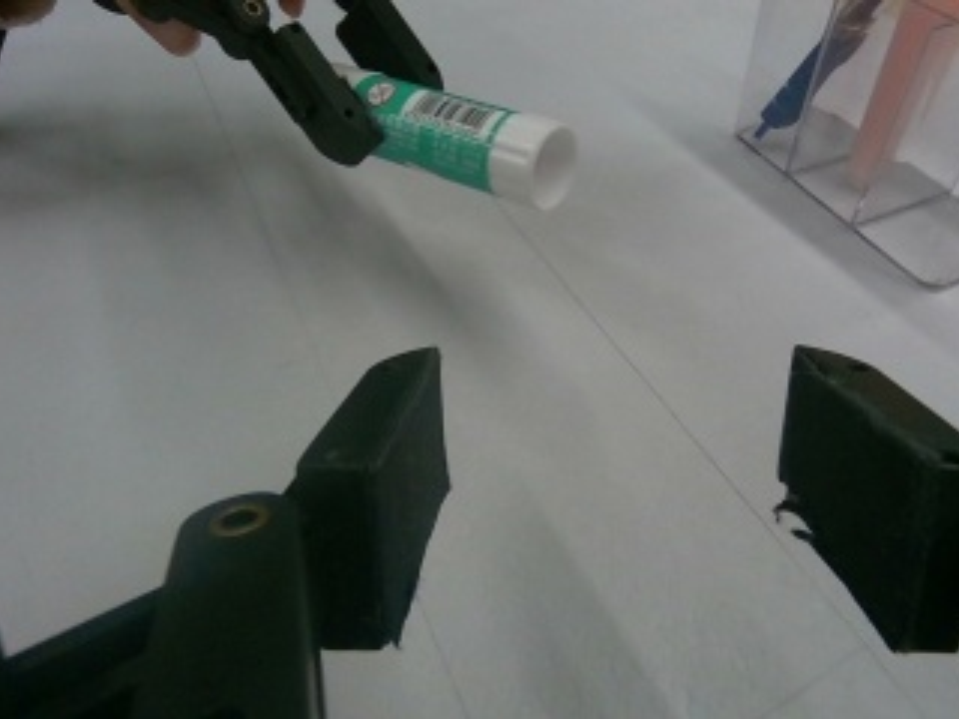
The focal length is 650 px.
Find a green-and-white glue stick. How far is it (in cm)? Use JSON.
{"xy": [492, 148], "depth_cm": 17.9}
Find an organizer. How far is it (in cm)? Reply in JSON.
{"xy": [933, 112], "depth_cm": 21.4}
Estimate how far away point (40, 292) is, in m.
0.243
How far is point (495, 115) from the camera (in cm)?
18.2
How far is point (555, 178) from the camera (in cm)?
18.6
